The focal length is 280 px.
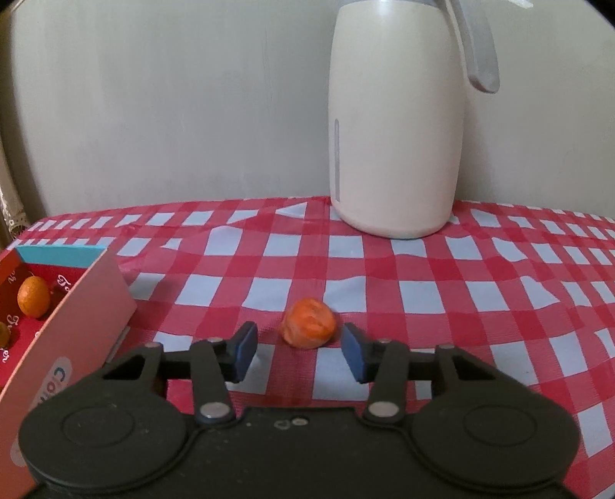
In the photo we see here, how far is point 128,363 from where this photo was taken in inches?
2.92

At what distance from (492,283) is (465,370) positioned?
0.155m

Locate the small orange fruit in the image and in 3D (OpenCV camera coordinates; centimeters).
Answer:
(308, 323), at (0.4, 3.4, 15.5)

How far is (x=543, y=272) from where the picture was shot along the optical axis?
19.1 cm

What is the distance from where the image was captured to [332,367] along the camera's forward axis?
0.495ft

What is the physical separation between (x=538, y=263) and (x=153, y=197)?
0.508m

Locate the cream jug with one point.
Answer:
(395, 130)

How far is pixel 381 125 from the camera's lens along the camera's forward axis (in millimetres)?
195

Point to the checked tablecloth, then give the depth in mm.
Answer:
[423, 291], 192 mm

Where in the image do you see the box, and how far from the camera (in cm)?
[92,303], 14.3 cm

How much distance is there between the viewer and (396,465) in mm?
40

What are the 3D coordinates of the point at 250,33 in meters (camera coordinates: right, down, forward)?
(-0.059, -0.268, 0.257)

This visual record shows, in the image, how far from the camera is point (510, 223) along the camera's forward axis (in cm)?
26.1

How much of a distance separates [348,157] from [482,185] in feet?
0.773

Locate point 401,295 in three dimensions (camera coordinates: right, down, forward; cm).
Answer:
(7.1, 2.5, 19.1)

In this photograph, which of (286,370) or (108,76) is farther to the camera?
(108,76)

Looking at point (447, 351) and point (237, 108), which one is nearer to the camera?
point (447, 351)

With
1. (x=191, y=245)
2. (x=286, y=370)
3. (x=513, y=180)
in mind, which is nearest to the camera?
(x=286, y=370)

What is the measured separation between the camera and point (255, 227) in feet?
0.905

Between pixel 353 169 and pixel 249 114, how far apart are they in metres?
0.175

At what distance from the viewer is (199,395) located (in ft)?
0.201
